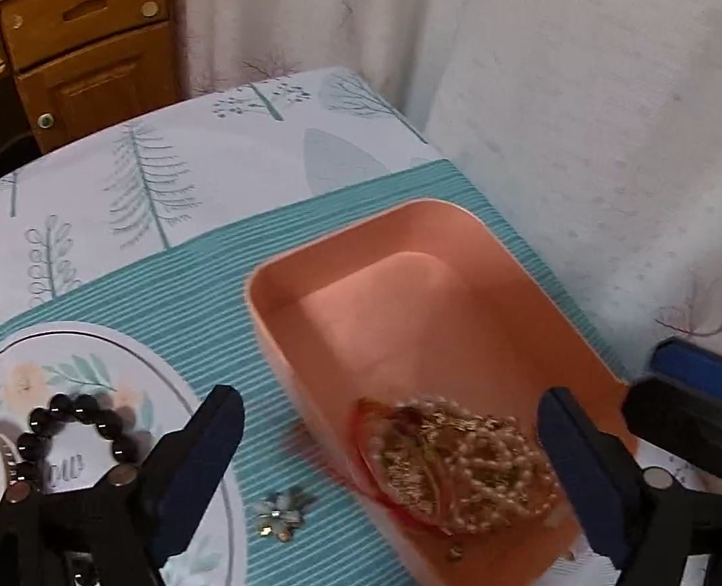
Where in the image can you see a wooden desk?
(20, 49)

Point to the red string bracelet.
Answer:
[372,441]

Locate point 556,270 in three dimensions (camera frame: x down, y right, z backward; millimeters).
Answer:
(-15, 137, -268)

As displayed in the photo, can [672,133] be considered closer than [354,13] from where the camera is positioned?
Yes

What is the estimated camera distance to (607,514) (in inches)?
2.50

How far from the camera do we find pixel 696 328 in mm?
190

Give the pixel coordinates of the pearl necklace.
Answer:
(496,474)

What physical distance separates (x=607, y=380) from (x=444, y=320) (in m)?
0.096

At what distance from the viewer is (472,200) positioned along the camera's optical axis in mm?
287

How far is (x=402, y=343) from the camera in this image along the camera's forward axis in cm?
21.8

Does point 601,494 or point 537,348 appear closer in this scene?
point 601,494

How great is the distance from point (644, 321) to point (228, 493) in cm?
29.1

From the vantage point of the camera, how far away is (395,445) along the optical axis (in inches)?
7.17

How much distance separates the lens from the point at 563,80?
18.7cm

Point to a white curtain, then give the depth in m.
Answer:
(657, 62), 0.135 m

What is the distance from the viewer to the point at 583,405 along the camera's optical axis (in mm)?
195

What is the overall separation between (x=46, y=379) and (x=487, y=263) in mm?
253

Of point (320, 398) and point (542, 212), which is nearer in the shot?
point (320, 398)

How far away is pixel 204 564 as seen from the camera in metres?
0.146

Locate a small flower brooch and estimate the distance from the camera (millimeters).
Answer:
(281,514), 165 millimeters

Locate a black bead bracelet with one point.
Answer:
(67, 427)

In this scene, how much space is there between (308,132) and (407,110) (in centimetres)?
14.3

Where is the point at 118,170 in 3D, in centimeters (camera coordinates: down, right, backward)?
(-8.7, -17.7, -25.2)
